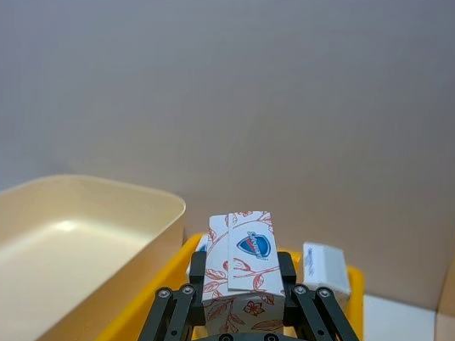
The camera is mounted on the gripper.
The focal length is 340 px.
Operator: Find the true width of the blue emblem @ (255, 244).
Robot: I'd estimate 14 millimeters.
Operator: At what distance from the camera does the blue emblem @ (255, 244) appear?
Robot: Somewhere near 159 millimeters.
